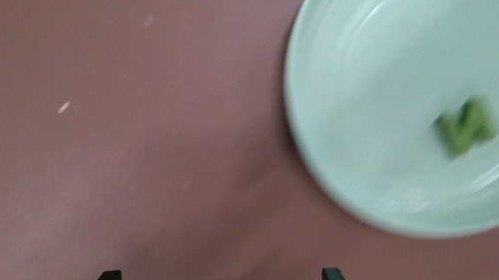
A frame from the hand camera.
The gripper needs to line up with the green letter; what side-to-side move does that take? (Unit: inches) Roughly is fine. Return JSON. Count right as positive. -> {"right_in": 6}
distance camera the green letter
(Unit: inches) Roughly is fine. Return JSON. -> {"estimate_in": 9}
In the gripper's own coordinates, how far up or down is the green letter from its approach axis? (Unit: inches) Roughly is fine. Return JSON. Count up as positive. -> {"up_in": 3}
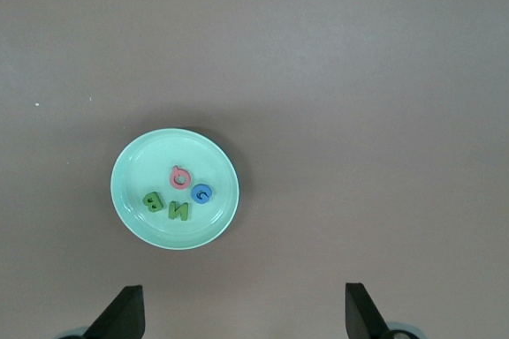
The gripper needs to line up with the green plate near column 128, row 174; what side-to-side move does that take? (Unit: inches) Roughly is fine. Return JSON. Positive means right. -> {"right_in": -8}
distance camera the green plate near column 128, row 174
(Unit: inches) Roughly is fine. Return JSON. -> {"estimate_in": 21}
